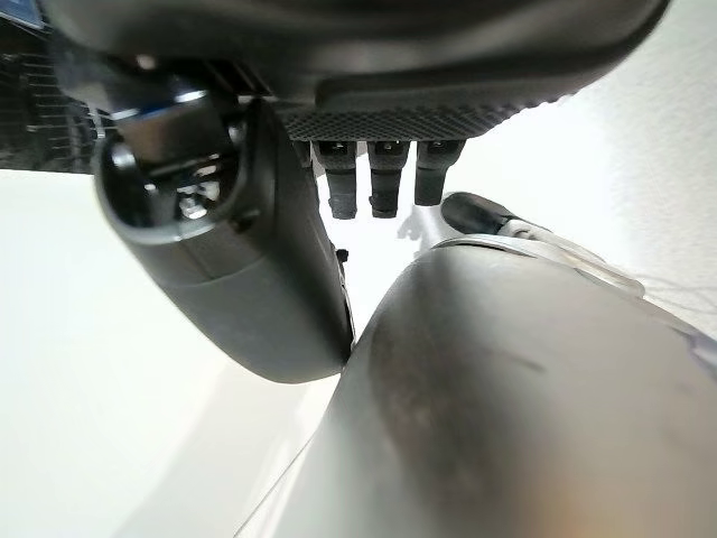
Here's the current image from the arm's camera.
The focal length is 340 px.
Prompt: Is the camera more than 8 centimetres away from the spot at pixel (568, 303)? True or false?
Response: True

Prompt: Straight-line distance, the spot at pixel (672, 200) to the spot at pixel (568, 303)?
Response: Somewhere around 60.4 centimetres.

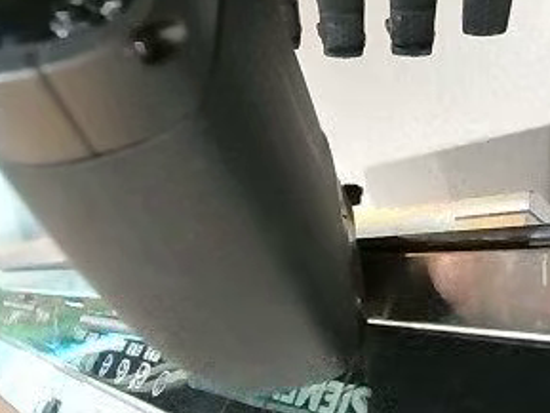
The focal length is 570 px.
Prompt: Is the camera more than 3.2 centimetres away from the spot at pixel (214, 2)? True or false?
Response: True

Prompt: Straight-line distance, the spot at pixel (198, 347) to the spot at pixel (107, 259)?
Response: Somewhere around 2.0 centimetres.

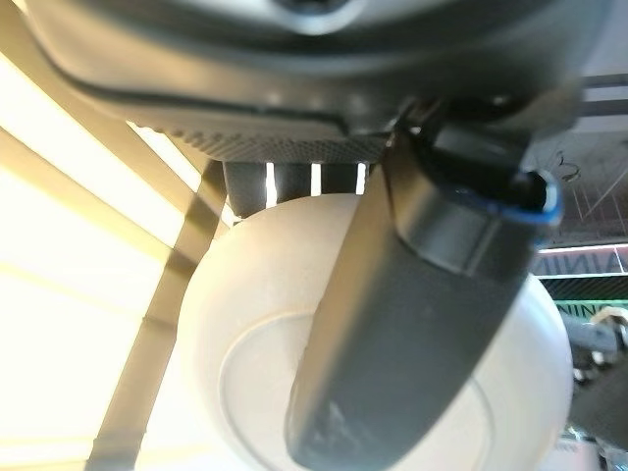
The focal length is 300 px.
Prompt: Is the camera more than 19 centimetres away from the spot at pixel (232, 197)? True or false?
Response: False

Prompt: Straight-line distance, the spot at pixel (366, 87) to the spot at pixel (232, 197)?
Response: Somewhere around 9.1 centimetres.

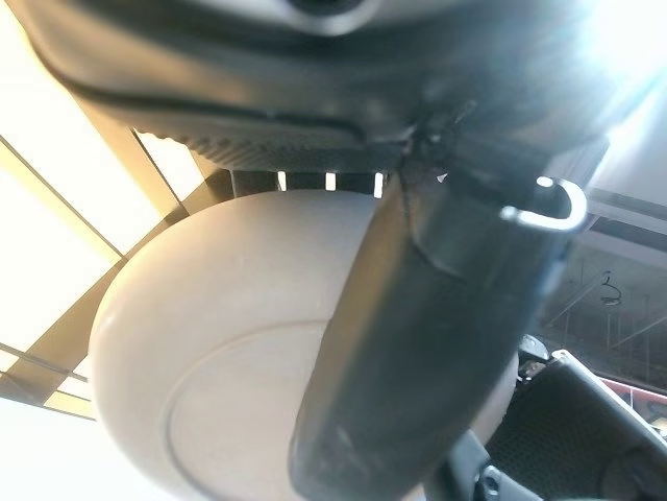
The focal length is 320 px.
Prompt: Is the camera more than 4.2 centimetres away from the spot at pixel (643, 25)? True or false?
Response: True

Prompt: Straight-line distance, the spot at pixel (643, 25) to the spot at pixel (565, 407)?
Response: Somewhere around 16.1 centimetres.

